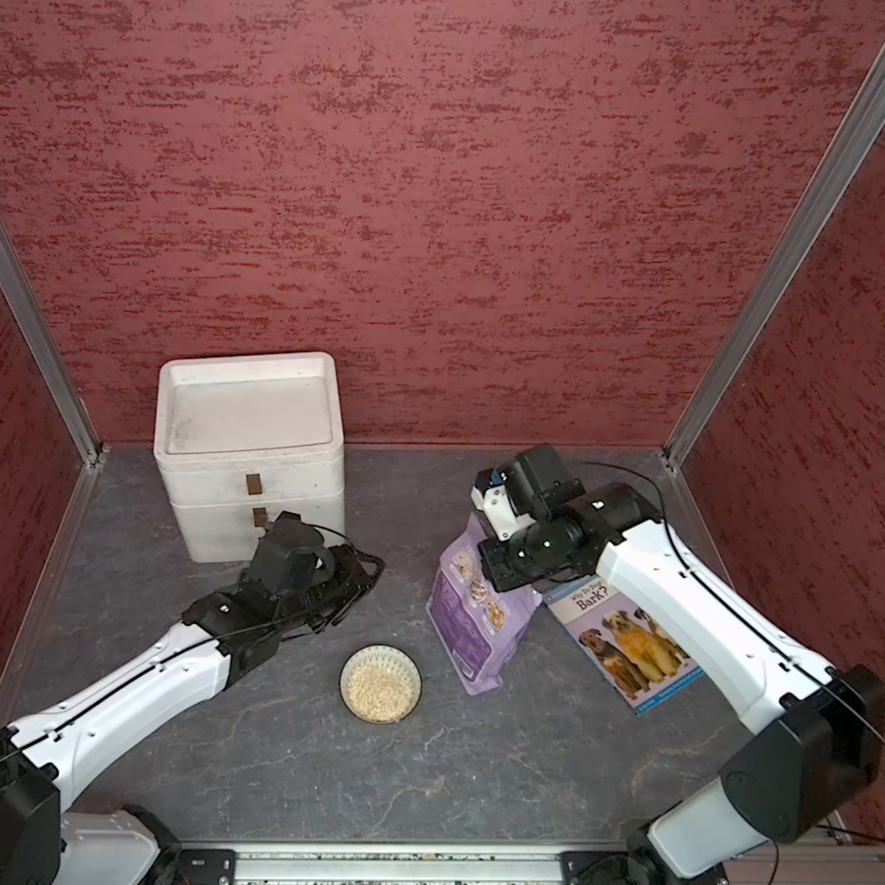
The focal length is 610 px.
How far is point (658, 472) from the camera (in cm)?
119.9
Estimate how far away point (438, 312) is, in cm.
102.6
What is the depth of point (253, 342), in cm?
107.3
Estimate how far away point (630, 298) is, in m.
1.011
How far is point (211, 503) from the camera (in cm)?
93.8
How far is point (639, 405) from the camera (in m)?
1.186
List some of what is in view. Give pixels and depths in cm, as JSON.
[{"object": "green patterned breakfast bowl", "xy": [379, 683], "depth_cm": 86.6}, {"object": "dog book Why Dogs Bark", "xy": [628, 663], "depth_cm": 92.6}]
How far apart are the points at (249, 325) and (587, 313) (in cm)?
57.1
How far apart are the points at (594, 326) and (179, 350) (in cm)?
72.2
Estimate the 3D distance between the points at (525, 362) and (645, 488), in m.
0.347
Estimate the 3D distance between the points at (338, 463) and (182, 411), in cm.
25.9
